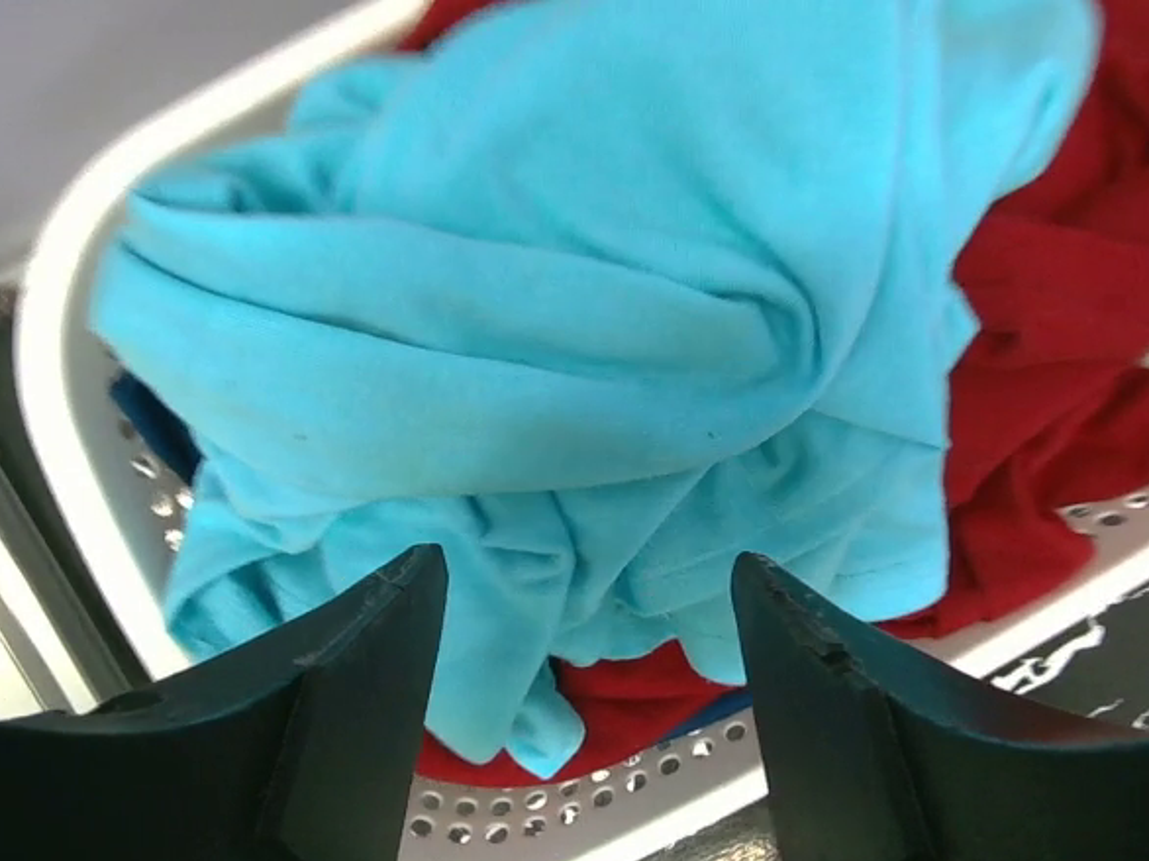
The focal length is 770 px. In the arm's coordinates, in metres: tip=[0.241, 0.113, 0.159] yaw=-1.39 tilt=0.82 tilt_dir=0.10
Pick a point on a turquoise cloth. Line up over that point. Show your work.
Turquoise cloth: at (577, 299)
Going straight down, the gripper lands at: (580, 556)
Offset right in the picture ≈ -0.003 m
Offset up in the picture ≈ 0.054 m
Picture right, in the arm's axes = (cos(yaw), sin(yaw)) = (cos(-1.39), sin(-1.39)) = (0.180, -0.984)
Picture up, in the arm's axes = (-sin(yaw), cos(yaw)) = (0.984, 0.180)
Move = offset right × picture right + offset up × picture up = -0.003 × (0.180, -0.984) + 0.054 × (0.984, 0.180) = (0.053, 0.013) m
Goal = tip + move = (0.241, 0.113) + (0.053, 0.013) = (0.294, 0.126) m
Length of the move = √(0.053² + 0.013²) = 0.055 m
Lined up before moving (within 0.02 m)? 0.055 ≥ 0.02, so no
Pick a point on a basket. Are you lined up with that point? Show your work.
Basket: at (481, 852)
Going straight down, the gripper lands at: (580, 556)
Offset right in the picture ≈ -0.026 m
Offset up in the picture ≈ -0.098 m
Picture right, in the arm's axes = (cos(yaw), sin(yaw)) = (cos(-1.39), sin(-1.39)) = (0.180, -0.984)
Picture up, in the arm's axes = (-sin(yaw), cos(yaw)) = (0.984, 0.180)
Move = offset right × picture right + offset up × picture up = -0.026 × (0.180, -0.984) + (-0.098) × (0.984, 0.180) = (-0.101, 0.008) m
Goal = tip + move = (0.241, 0.113) + (-0.101, 0.008) = (0.140, 0.121) m
Length of the move = √((-0.101)² + 0.008²) = 0.101 m
Lined up (within 0.02 m)? 0.101 ≥ 0.02, so no
